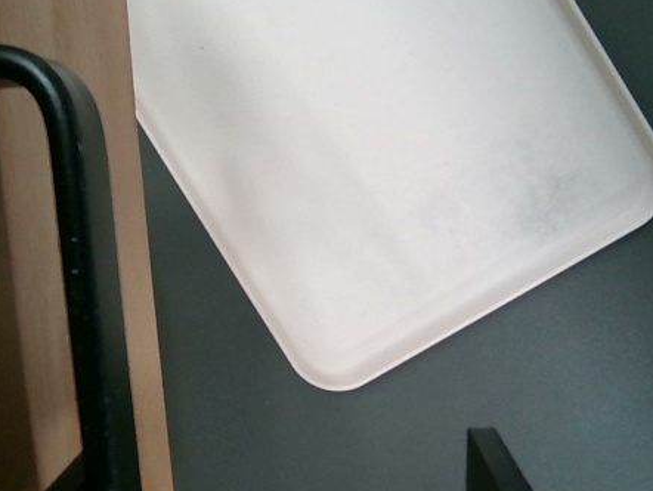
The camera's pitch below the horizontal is 80°.
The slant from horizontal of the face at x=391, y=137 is 1°.
